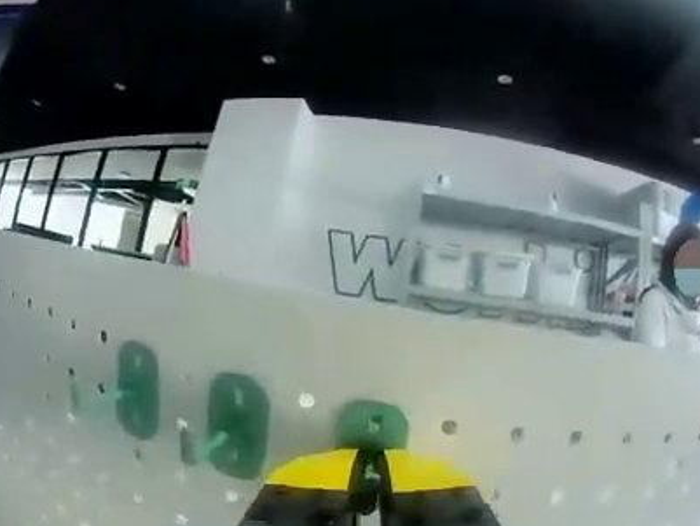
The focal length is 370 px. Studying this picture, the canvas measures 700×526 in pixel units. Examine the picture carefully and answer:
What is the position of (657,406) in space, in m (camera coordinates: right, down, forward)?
(0.126, 0.058, 0.104)

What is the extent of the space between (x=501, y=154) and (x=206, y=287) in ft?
9.18

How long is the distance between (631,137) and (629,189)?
0.43 metres

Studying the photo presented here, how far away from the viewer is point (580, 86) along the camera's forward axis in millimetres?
1885

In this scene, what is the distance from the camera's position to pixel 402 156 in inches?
105.13

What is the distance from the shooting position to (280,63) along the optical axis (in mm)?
2350

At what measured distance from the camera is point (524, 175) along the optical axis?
2.48m

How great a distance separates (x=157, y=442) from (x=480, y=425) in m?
0.13

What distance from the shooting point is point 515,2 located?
148.0 cm

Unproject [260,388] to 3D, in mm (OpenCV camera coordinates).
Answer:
(-33, 46, 129)

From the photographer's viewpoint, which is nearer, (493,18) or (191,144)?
(493,18)

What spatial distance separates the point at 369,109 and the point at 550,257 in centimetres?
176.7

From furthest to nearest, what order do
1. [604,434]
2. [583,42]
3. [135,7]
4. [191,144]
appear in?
[191,144] → [135,7] → [583,42] → [604,434]

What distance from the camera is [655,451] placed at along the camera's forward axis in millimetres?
101

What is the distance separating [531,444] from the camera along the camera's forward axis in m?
0.11

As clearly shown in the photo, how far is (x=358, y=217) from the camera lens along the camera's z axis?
264.9 cm

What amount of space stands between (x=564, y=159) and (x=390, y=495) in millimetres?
2991

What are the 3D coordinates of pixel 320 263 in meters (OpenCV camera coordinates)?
(-0.212, 0.000, 2.647)

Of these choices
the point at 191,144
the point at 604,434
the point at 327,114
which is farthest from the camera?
the point at 191,144

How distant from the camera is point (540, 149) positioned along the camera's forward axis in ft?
8.14

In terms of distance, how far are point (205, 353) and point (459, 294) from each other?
190.7 cm

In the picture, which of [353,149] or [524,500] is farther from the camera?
[353,149]

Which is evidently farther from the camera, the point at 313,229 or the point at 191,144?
the point at 191,144
